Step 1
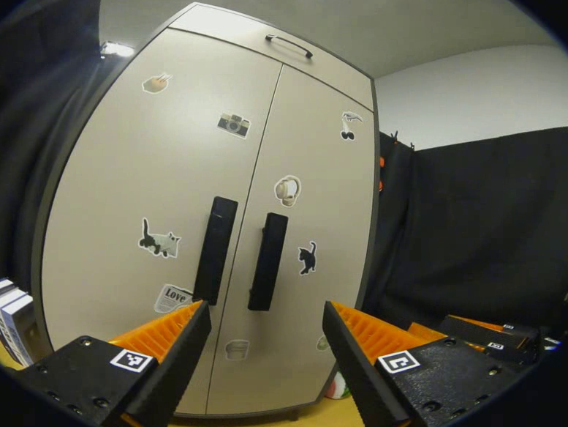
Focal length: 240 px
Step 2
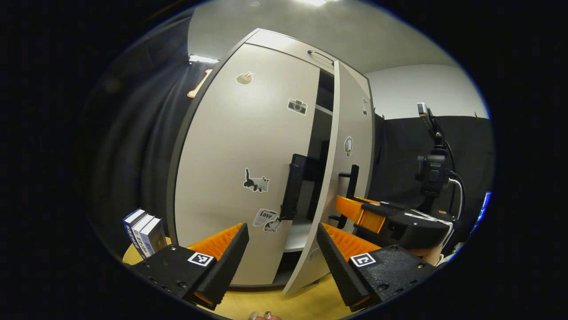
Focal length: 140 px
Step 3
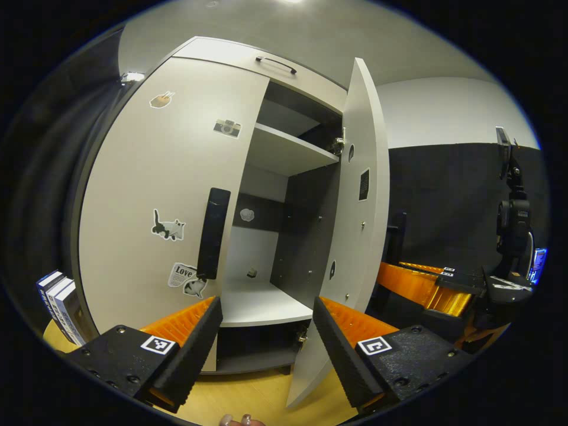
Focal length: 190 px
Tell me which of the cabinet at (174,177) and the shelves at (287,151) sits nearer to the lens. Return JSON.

{"estimate": "cabinet"}

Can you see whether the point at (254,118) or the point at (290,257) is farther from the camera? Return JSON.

{"estimate": "point at (290,257)"}

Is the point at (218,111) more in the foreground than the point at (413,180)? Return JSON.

{"estimate": true}

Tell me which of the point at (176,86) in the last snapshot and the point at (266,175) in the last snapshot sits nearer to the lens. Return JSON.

{"estimate": "point at (176,86) in the last snapshot"}

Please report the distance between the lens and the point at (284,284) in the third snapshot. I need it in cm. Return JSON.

{"estimate_cm": 59.1}

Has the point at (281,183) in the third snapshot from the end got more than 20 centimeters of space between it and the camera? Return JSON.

{"estimate": true}

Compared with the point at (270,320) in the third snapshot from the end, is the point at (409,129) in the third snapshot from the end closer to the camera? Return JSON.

{"estimate": false}

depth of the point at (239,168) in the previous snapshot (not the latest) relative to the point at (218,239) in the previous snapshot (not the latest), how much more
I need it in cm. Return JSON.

{"estimate_cm": 15.0}

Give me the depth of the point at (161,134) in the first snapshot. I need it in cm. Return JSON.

{"estimate_cm": 25.7}

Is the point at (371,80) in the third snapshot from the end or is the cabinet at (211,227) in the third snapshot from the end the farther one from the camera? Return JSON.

{"estimate": "point at (371,80) in the third snapshot from the end"}

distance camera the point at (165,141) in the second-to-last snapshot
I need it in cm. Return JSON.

{"estimate_cm": 35.6}

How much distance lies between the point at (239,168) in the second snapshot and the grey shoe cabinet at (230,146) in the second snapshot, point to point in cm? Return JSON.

{"estimate_cm": 4.8}

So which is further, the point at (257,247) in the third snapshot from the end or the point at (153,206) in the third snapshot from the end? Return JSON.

{"estimate": "point at (257,247) in the third snapshot from the end"}

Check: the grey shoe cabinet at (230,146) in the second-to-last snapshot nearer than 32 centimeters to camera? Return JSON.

{"estimate": true}

